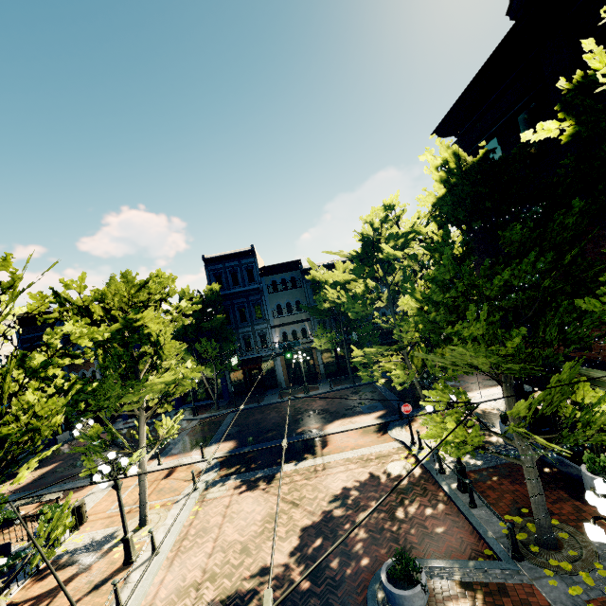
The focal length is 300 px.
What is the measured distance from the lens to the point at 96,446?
1188 cm

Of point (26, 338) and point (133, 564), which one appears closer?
point (133, 564)

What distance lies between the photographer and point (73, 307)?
32.1ft

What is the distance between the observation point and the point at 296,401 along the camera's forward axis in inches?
989

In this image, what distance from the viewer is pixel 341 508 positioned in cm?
1092

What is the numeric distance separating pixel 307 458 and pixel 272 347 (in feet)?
52.3

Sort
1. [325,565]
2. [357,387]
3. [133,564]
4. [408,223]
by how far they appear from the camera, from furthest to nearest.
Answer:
[357,387], [408,223], [133,564], [325,565]

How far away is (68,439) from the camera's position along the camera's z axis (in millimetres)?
26797

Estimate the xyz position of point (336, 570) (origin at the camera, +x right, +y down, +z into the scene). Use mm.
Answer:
(938, 7463, 8453)

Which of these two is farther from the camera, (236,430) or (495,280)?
(236,430)

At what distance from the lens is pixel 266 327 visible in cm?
3033

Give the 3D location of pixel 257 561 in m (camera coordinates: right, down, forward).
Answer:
(-1.42, 7.96, 9.34)

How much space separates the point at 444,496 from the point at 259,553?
645 cm

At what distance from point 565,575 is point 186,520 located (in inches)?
477

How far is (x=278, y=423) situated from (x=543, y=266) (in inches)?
717

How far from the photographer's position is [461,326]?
639 centimetres

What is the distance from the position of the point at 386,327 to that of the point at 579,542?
360 inches

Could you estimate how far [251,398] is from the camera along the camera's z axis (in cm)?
2853

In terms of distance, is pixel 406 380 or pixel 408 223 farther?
pixel 406 380

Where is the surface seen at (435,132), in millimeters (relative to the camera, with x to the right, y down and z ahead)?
(6008, -7773, 13781)

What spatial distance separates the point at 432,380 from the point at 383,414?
678 cm

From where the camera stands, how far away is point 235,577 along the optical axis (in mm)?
8914

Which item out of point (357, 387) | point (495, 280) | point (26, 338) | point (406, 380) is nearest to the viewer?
point (495, 280)
